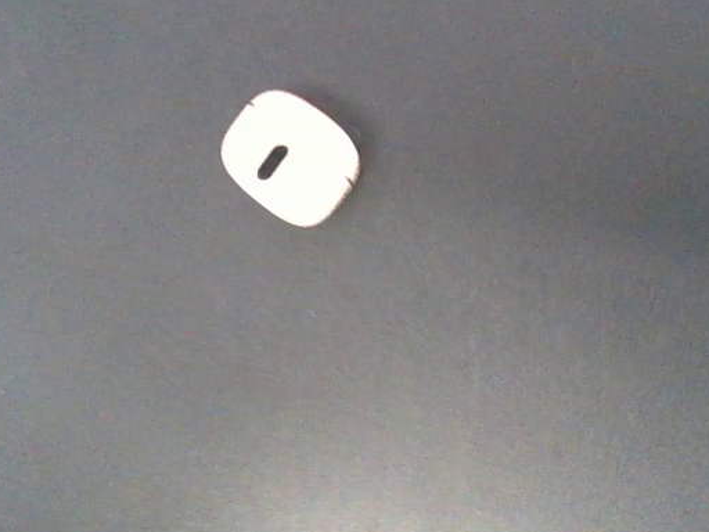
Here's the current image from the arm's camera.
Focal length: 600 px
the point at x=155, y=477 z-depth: 26.8 centimetres
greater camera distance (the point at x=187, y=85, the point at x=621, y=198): The point at x=187, y=85
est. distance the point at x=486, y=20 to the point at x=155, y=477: 24.7 centimetres
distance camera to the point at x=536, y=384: 23.4 centimetres
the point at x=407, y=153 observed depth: 25.8 centimetres
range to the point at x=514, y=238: 24.3 centimetres
